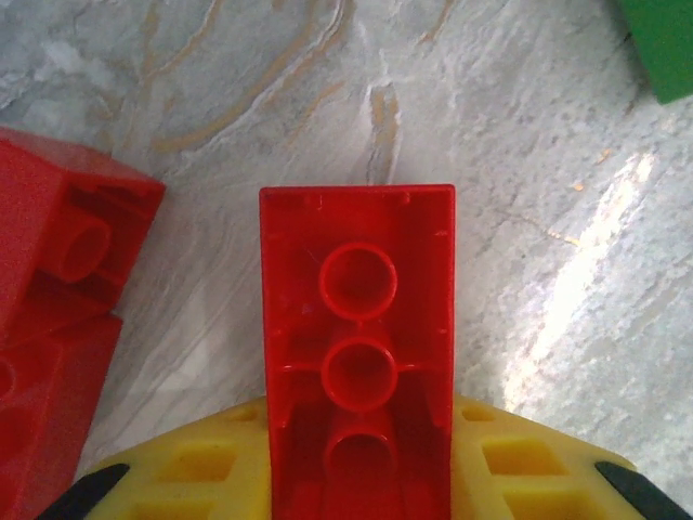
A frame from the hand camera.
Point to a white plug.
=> I can't see the white plug here.
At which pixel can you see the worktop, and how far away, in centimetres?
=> (487, 119), 8.8 centimetres
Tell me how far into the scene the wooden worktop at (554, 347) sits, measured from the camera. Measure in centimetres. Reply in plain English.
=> I can't tell, because I don't see any wooden worktop.
